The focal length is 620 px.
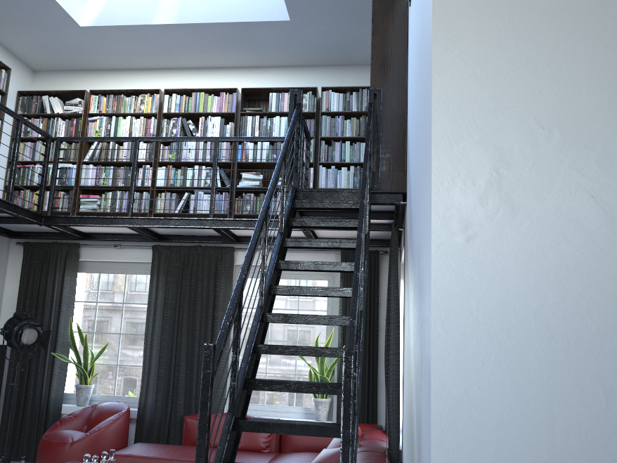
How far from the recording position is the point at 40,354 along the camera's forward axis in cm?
684

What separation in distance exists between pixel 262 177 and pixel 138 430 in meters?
2.98

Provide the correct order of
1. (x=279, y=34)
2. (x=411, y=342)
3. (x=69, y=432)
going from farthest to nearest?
(x=279, y=34) > (x=69, y=432) > (x=411, y=342)

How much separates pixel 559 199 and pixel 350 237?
4.64 metres

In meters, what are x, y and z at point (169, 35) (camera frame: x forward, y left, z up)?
(6.56, 1.48, 2.09)

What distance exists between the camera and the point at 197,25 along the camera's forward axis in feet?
20.8

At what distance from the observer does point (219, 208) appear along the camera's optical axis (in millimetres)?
6704

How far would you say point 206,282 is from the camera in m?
6.75

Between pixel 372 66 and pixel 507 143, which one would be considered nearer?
pixel 507 143

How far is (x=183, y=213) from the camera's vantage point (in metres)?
6.72

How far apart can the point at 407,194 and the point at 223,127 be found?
121 inches

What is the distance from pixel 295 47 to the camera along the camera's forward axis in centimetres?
672

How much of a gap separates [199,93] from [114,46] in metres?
1.06

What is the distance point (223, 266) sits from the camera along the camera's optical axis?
6738 mm

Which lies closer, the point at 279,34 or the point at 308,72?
the point at 279,34

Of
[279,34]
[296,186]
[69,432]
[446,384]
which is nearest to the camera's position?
[446,384]

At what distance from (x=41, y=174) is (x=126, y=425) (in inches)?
103

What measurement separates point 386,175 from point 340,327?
2.24 meters

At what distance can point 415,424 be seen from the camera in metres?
2.85

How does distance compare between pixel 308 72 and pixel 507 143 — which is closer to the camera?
pixel 507 143

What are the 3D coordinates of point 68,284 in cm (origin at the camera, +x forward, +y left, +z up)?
(691, 267, -59)

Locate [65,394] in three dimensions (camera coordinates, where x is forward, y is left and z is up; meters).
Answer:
(6.93, 2.71, -1.81)

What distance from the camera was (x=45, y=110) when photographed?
7184 millimetres
